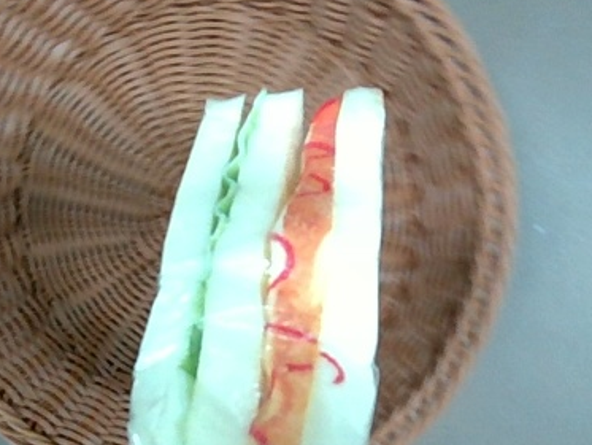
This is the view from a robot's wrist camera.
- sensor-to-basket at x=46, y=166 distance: 0.335 m.
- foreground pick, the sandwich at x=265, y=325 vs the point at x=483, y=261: The sandwich at x=265, y=325.
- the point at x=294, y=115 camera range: 0.174 m.
